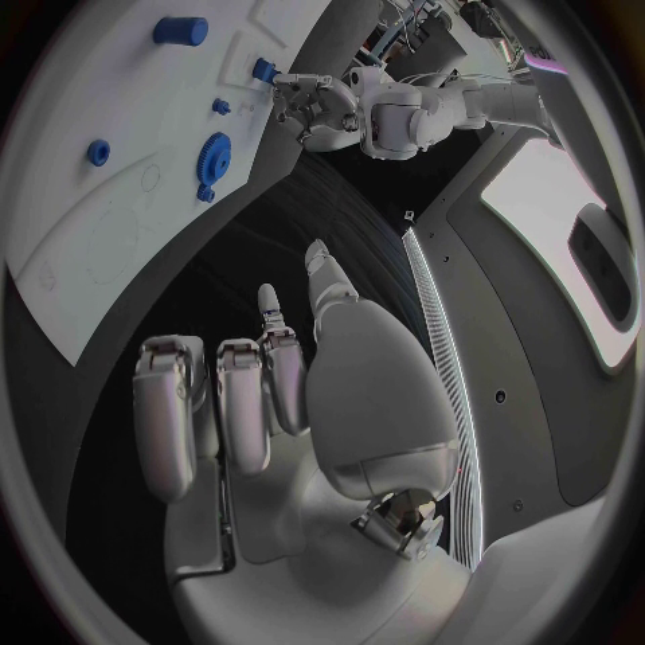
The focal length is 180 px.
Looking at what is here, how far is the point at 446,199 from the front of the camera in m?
2.082

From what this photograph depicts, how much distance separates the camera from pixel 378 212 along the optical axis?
2716 mm

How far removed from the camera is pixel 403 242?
2704mm

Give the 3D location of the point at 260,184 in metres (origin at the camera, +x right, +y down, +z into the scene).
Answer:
(-0.159, -0.307, 0.437)

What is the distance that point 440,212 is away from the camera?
214.7cm

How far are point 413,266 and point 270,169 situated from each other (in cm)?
241.9

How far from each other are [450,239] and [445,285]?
56.8 centimetres

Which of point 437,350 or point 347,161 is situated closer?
point 437,350

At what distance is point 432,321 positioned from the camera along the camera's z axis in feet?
5.410

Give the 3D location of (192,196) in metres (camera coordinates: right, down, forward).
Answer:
(-0.166, -0.135, 0.188)

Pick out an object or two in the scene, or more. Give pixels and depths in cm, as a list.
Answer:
- gear (215, 156): 16.6 cm

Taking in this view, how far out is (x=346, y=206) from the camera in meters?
1.929

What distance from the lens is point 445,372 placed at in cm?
129.0

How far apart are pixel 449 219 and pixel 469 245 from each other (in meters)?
0.607

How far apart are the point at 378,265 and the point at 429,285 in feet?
2.509

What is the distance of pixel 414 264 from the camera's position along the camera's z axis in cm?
229.6

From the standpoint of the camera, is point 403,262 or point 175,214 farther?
point 403,262

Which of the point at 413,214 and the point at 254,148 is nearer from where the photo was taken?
the point at 254,148
